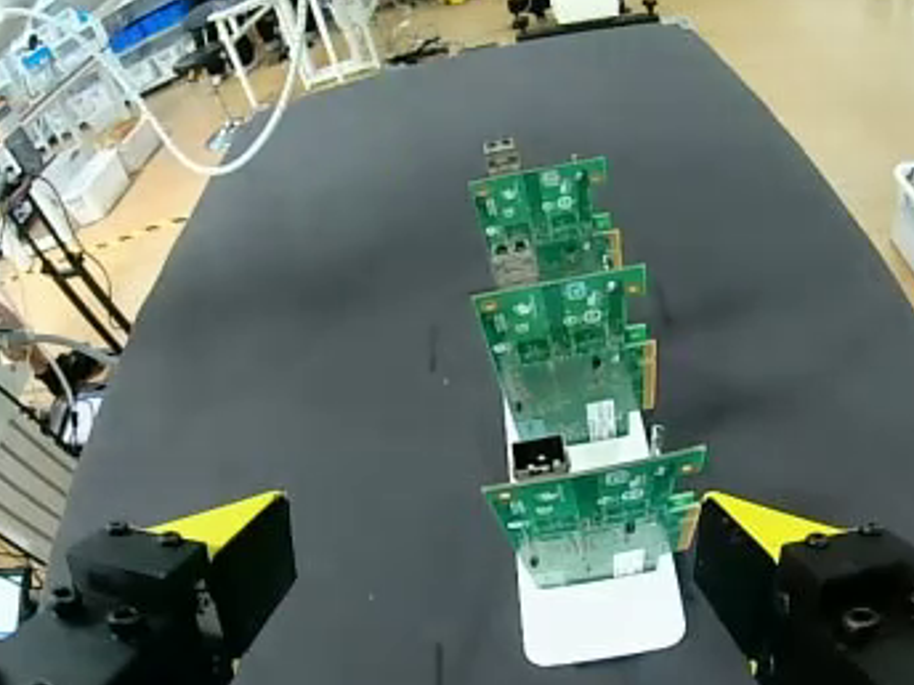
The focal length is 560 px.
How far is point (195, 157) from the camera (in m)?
2.409
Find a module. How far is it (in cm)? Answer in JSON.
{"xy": [577, 370], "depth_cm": 23.7}
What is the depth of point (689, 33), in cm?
67.8
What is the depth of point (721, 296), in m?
0.369
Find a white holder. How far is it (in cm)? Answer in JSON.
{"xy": [612, 617], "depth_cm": 23.8}
